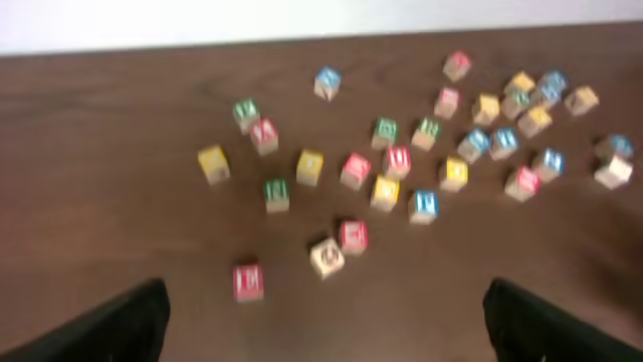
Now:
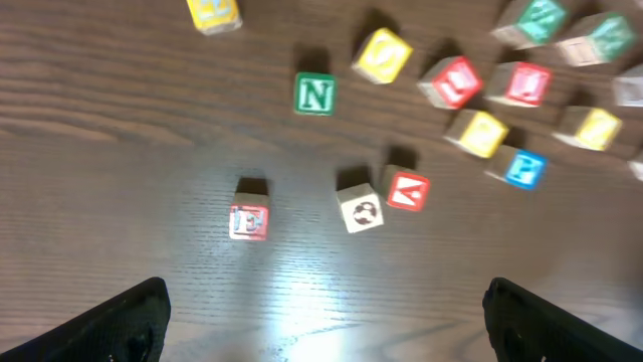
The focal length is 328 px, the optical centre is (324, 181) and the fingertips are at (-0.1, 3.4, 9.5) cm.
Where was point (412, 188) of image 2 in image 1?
[355, 230]
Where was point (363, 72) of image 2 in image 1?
[303, 180]
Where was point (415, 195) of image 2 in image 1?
[359, 234]
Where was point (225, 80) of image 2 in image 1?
[224, 206]
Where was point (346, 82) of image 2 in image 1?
[296, 190]
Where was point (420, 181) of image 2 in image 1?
[359, 224]
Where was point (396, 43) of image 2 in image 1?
[313, 155]
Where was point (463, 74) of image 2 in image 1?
[358, 159]
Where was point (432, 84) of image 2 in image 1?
[343, 171]
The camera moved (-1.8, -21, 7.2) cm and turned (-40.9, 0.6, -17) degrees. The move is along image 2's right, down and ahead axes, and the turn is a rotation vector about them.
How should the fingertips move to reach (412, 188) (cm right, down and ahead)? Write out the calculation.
Match in image 1: (355, 230)
Lens distortion: small
With the camera's turn undone = (355, 230) rotated by (40.9, -0.6, 17) degrees = (378, -14)
Shift in y = -14 - 188 = -202 px
Pixels from centre = -14 - 181 = -195 px
Depth = (focal length × move down - pixels from centre × move ahead) / shift = (328 × (-21) - (-195) × 7.2) / (-202) = (-6888 - (-1404)) / (-202) = -5484 / (-202) = 27.1 cm
Right of the camera = (x - centre x) × depth / focal length = (412 - 324) × 27.1 / 328 = 7.3 cm
Down from the camera = (y - centre y) × depth / focal length = (188 - 181) × 27.1 / 328 = 0.6 cm
From the fingertips = (right, down, depth) - fingertips = (7.3, 0.6, 27.1) - (-0.1, 3.4, 9.5) = (7.4, -2.8, 17.6) cm
Between the fingers? no
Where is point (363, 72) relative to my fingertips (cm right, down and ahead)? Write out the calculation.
Match in image 1: (303, 180)
Lens distortion: small
With the camera's turn undone = (303, 180) rotated by (40.9, -0.6, 17) degrees = (337, -111)
Shift in y = -111 - 72 = -183 px
Pixels from centre = -111 - 181 = -292 px
Depth = (focal length × move down - pixels from centre × move ahead) / shift = (328 × (-21) - (-292) × 7.2) / (-183) = (-6888 - (-2102.4)) / (-183) = -4785.6 / (-183) = 26.2 cm
Right of the camera = (x - centre x) × depth / focal length = (363 - 324) × 26.2 / 328 = 3.1 cm
Down from the camera = (y - centre y) × depth / focal length = (72 - 181) × 26.2 / 328 = -8.7 cm
From the fingertips = (right, down, depth) - fingertips = (3.1, -8.7, 26.2) - (-0.1, 3.4, 9.5) = (3.2, -12.1, 16.7) cm
Between the fingers? no
